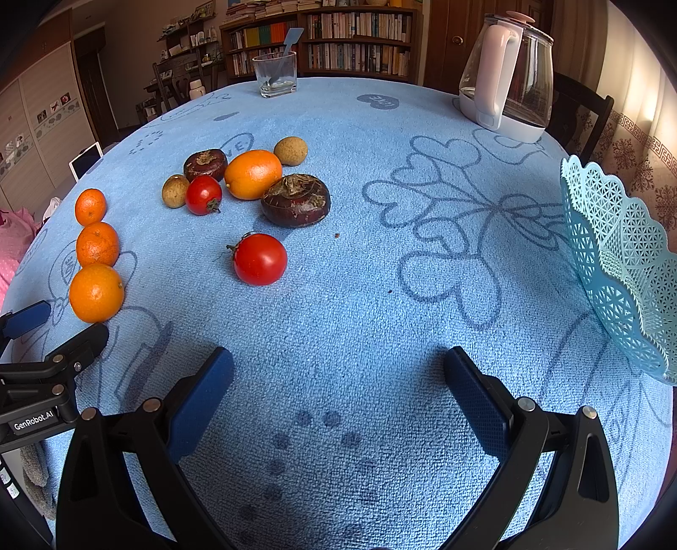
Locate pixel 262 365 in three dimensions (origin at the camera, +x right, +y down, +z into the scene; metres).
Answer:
(-0.032, 0.039, 0.107)

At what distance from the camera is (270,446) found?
0.284ft

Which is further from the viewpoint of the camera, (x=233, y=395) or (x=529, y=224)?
(x=529, y=224)

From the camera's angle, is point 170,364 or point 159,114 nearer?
point 170,364

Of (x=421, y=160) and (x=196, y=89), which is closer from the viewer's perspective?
(x=421, y=160)

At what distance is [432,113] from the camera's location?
286 mm

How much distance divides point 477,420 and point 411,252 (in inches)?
3.79

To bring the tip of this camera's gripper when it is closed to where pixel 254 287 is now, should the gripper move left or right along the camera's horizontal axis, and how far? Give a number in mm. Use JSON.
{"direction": "left", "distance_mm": 44}

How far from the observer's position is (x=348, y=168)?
195 millimetres

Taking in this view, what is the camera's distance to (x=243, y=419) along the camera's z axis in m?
0.093

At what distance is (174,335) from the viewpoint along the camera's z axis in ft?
0.376

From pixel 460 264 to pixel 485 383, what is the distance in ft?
0.260

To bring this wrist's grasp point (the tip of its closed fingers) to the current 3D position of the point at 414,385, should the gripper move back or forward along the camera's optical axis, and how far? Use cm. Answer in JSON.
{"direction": "back", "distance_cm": 2.9}

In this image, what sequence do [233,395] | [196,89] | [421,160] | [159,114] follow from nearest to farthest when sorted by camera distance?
[233,395], [421,160], [196,89], [159,114]

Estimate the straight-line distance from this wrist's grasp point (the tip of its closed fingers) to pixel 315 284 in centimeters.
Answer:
3.5

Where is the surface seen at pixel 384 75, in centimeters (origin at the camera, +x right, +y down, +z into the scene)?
(32.9, -135.8, 133.8)

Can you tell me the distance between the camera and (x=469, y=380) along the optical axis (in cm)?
8.1

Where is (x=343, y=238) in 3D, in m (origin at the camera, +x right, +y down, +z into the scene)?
(0.004, -0.022, 0.151)

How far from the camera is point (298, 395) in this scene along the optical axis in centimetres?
10.0

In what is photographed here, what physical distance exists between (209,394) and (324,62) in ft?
6.870

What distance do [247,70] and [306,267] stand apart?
2.475 meters

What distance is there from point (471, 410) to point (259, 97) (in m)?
0.474

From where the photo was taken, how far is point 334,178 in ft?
0.615

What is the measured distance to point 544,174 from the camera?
20.8 centimetres

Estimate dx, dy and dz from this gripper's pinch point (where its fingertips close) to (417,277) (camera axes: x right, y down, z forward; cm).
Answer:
(4.2, -3.6, 0.3)

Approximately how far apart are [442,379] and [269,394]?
0.075m

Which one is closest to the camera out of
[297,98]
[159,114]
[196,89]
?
[297,98]
